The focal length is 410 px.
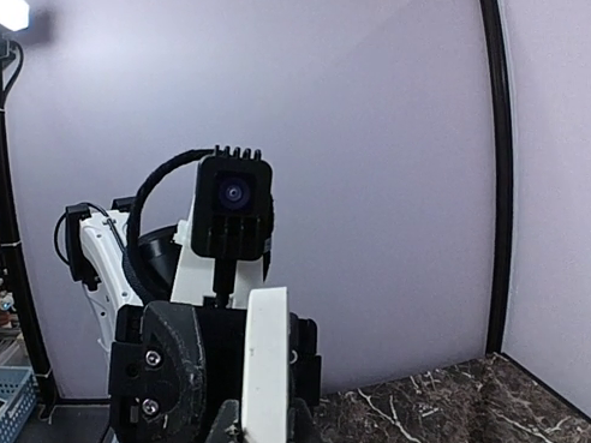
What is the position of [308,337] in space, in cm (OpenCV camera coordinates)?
(0.7, 6.1, 21.2)

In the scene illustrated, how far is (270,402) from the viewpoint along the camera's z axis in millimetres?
82

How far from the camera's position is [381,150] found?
776mm

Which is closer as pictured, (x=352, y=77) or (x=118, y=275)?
(x=118, y=275)

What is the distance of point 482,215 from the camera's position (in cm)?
85.7

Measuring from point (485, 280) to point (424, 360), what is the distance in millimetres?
232

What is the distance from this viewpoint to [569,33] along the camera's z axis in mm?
579

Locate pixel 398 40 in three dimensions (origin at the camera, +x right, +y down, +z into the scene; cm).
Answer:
(20.8, -35.5, 74.4)

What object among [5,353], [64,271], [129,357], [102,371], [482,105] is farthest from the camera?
[5,353]

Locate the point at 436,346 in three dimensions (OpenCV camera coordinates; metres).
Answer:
(0.326, 0.286, 0.881)

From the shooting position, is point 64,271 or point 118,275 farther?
point 64,271

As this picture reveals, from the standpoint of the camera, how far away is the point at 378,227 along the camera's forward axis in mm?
801

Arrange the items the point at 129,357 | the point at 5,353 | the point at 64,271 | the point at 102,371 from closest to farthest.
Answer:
the point at 129,357 < the point at 64,271 < the point at 102,371 < the point at 5,353

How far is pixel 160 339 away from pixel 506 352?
0.957 m

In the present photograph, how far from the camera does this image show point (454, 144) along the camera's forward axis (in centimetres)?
81.1

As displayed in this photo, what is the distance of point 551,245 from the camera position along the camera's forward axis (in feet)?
2.365

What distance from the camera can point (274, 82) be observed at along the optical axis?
27.97 inches

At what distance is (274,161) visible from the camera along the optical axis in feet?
2.414

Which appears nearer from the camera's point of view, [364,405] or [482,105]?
[364,405]

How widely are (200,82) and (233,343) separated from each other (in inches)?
23.56

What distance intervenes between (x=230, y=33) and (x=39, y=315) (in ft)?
2.162

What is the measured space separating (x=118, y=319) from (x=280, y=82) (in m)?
0.612

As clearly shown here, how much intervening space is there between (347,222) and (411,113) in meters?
0.252
